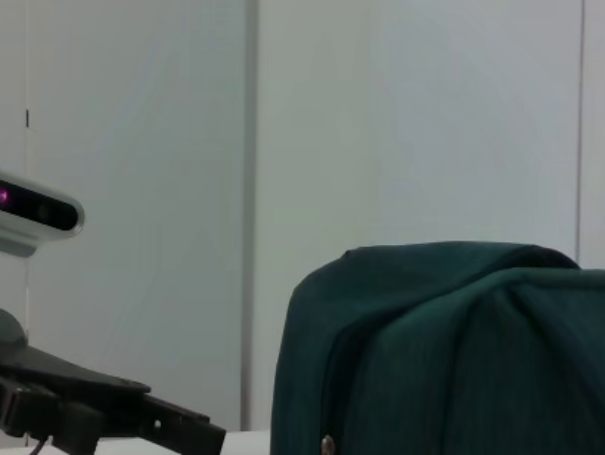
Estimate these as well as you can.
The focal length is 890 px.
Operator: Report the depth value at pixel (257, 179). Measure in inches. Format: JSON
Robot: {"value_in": 60.6}
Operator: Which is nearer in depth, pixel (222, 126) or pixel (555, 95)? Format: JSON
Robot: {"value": "pixel (555, 95)"}
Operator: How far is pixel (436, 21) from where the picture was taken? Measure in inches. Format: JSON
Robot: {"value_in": 39.8}
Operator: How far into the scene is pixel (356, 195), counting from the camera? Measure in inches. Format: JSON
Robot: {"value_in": 46.7}
